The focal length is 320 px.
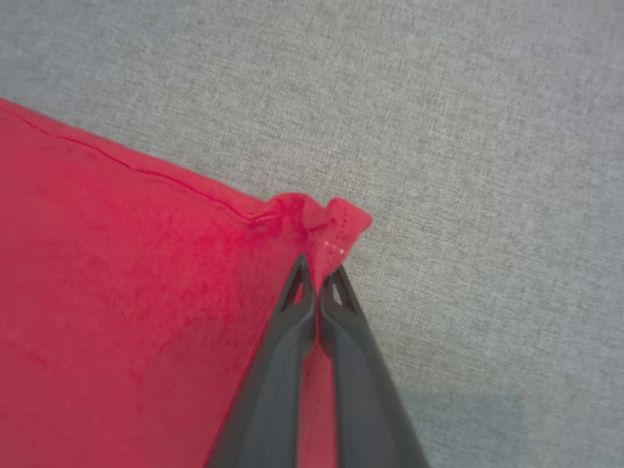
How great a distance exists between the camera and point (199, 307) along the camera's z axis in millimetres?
110

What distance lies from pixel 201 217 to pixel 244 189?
0.059 ft

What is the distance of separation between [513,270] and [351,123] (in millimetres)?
80

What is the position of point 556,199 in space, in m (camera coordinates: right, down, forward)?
(0.091, -0.013, 0.120)

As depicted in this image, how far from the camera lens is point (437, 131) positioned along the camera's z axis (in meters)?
0.119

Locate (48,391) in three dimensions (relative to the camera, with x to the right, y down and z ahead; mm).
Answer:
(-93, 55, 107)

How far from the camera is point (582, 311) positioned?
117 mm

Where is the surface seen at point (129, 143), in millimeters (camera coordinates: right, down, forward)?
(-67, -33, 115)

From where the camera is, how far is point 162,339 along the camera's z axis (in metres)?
0.109

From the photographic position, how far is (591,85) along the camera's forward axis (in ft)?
0.406

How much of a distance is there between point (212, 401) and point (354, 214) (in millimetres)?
81

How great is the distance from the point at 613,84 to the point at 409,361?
0.447ft

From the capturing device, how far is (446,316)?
0.379ft

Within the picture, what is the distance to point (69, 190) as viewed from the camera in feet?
0.364

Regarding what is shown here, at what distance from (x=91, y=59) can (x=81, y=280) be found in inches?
3.30

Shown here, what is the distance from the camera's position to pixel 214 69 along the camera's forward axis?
0.118 metres

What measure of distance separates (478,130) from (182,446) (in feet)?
0.511

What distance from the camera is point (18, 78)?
116mm
